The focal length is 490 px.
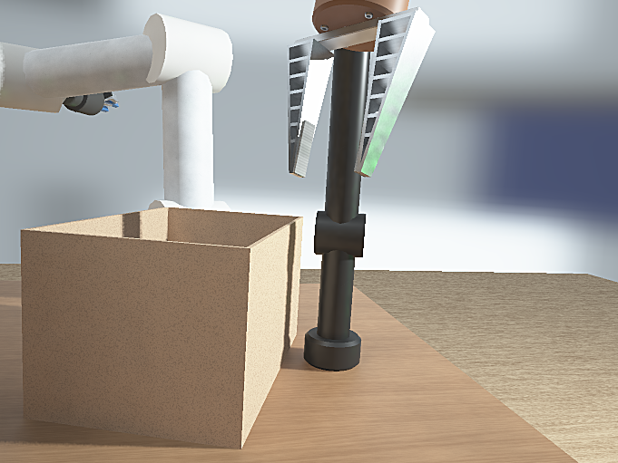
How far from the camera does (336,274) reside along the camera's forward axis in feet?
1.894

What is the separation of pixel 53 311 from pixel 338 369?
1.034 ft

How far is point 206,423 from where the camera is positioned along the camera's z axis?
1.339 ft

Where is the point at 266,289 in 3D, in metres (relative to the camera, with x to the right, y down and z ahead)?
(-0.040, 0.055, 0.461)

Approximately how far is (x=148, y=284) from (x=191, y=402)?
0.106 metres

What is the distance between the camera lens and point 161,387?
1.344 feet

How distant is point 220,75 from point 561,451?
2.253 feet

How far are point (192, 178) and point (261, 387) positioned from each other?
15.98 inches

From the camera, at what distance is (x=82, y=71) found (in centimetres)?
78.3

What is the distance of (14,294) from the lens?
2.647 ft

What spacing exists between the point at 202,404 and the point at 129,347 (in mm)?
78

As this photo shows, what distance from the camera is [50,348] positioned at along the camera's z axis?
0.419 metres

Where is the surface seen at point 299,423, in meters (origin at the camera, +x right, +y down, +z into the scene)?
(-0.009, 0.179, 0.455)

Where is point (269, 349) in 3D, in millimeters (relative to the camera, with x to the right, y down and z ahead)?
(-40, 121, 503)

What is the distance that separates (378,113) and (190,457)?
0.999 ft

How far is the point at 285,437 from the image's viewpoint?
1.411 ft

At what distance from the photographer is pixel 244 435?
415 mm

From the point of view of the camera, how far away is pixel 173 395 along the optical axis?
0.409 metres
